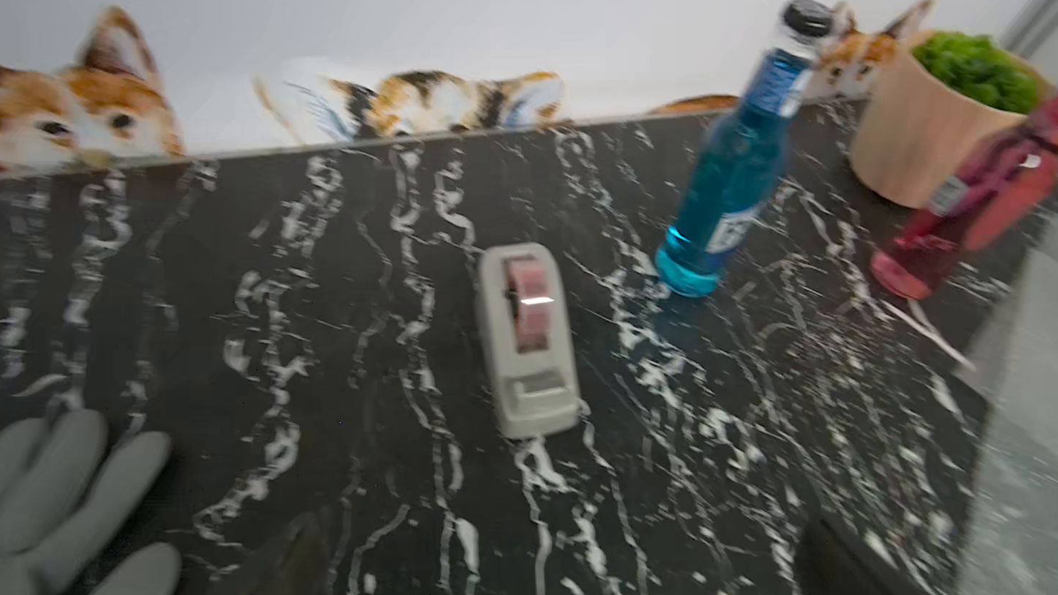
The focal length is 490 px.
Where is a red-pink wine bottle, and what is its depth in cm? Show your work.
Location: (1004, 179)
Edge pixels: (993, 135), (1045, 196)
Span in pixels = √((1045 - 993)² + (196 - 135)²) = 80 px
Real span ≈ 5.3 cm
Depth = focal length · real span / span in pixels = 490 · 5.3 / 80 = 32.5 cm
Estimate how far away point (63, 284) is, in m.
0.338
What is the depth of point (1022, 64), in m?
0.453
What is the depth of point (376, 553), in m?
0.270
